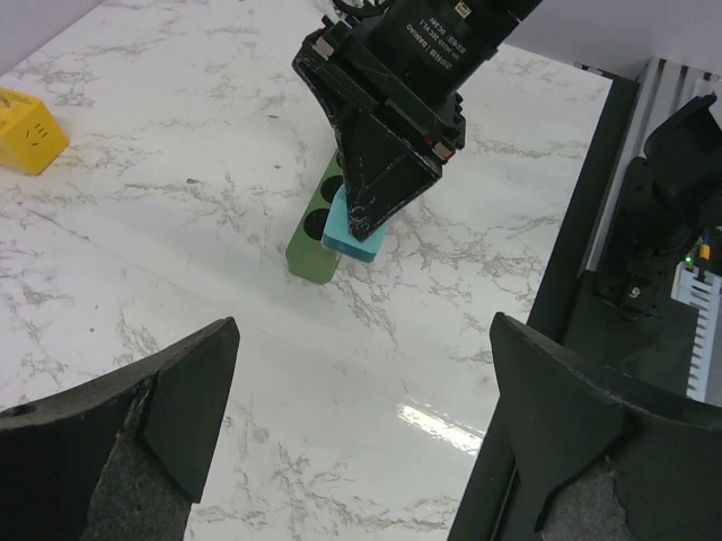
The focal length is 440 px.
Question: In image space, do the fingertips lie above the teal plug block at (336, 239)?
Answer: No.

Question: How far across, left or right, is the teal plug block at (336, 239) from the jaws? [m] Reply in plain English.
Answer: The TCP must translate sideways to align with the teal plug block at (336, 239), by 0.020 m left.

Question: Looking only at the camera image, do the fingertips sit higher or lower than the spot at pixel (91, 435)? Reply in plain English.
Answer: In the camera image, the fingertips appear higher than the spot at pixel (91, 435).

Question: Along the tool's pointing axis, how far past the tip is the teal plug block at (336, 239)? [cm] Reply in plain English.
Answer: Only counting the approach direction, the teal plug block at (336, 239) is forward of the fingertip plane by 13.4 cm.

